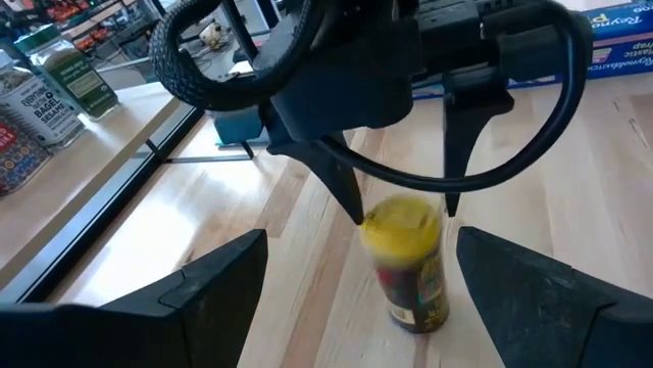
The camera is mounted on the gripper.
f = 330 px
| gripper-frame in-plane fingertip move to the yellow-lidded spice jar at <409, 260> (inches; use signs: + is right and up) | [1.4, -1.9] |
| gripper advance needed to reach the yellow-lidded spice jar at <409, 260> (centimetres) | 6.8 |
